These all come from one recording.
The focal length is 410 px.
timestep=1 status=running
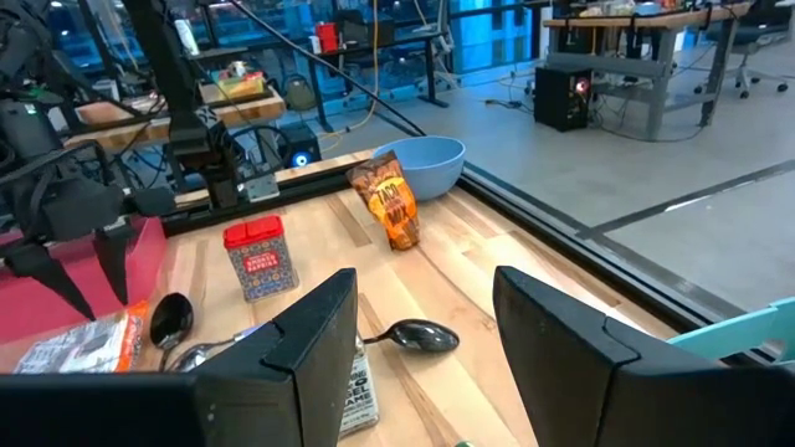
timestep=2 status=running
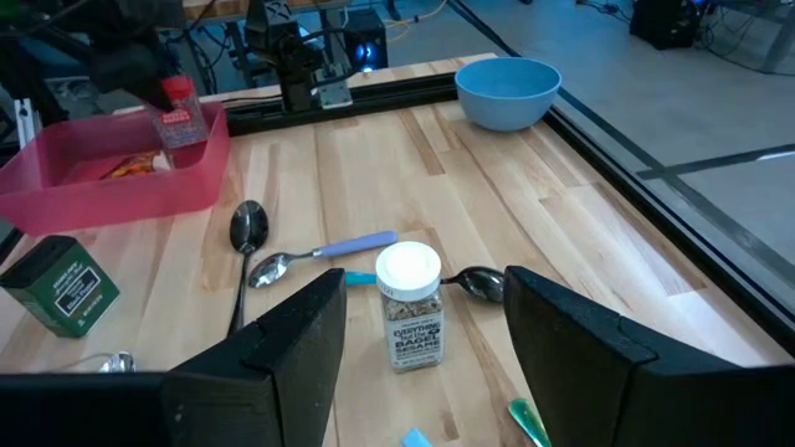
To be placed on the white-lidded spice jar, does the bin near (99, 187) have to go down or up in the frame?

Down.

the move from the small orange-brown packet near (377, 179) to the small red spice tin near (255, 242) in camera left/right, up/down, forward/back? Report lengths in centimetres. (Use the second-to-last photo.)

13.1 cm to the left, then 7.6 cm down, then 6.5 cm back.

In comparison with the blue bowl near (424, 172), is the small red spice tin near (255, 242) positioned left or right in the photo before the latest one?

Left.

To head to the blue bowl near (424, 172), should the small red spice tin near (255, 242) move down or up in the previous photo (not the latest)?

Up.

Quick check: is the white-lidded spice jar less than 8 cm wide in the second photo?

Yep.

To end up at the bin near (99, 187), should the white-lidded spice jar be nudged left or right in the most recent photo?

Left.

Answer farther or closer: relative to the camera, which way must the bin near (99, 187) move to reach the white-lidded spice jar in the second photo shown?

Closer.

